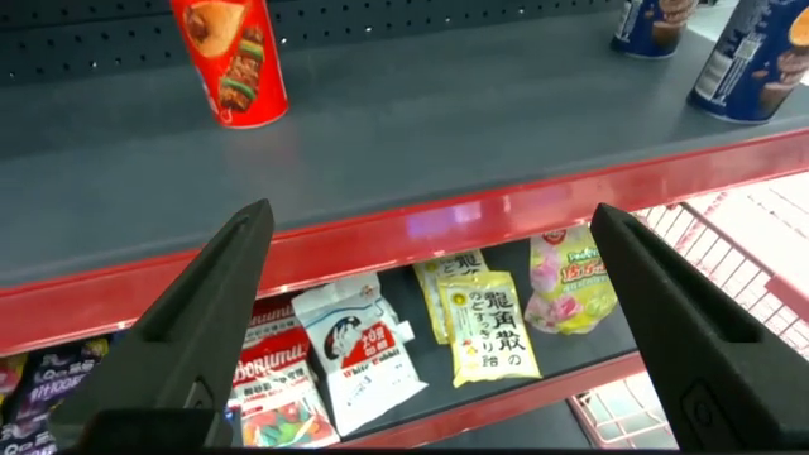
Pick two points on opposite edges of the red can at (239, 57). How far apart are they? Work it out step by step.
Real span ≈ 6.2 cm
Opposite edges: (196, 67), (275, 50)
Apparent span = √((275 - 196)² + (67 - 50)²) = 81 px
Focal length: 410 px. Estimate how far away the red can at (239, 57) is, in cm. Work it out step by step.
Depth = focal length × real span / apparent span = 410 × 6.2 / 81 = 31.4 cm
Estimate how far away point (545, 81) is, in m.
0.400
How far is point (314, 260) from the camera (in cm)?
27.0
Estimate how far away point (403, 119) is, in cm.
35.6
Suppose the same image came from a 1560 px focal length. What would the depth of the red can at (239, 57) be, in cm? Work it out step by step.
Depth = focal length × real span / apparent span = 1560 × 6.2 / 81 = 119.4 cm
